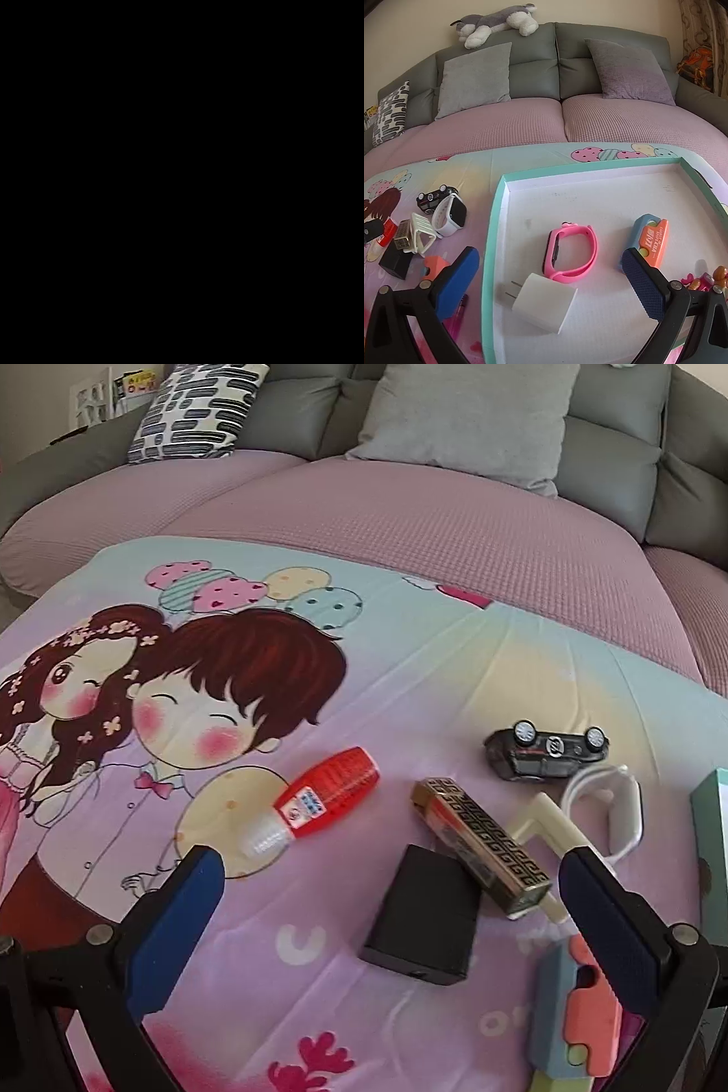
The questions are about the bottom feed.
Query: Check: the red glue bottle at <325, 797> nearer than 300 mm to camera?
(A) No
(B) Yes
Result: (B)
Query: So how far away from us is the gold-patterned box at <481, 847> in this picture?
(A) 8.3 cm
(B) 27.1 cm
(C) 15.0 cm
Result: (C)
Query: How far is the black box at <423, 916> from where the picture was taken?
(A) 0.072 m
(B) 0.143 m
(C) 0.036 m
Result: (B)
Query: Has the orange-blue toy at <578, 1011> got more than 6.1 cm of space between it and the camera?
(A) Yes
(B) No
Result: (A)
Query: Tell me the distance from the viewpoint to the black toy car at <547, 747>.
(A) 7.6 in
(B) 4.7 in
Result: (A)
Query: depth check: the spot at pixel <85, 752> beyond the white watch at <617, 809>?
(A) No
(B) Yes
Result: (B)
